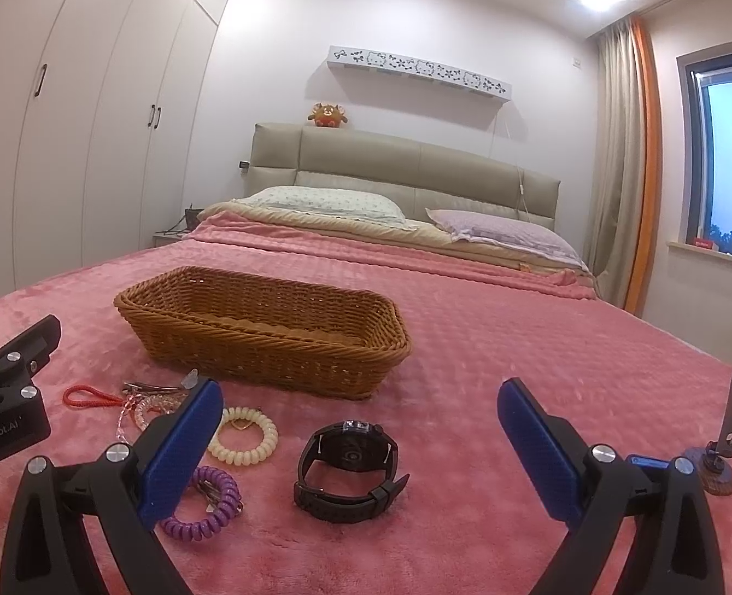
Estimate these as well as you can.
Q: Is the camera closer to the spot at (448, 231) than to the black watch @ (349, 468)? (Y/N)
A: N
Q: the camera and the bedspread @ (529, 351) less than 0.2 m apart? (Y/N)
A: N
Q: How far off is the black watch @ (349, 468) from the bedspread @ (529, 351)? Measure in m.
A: 0.387 m
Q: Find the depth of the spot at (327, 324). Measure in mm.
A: 429 mm
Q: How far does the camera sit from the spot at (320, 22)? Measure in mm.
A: 1669 mm
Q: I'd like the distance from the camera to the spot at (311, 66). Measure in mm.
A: 1758 mm
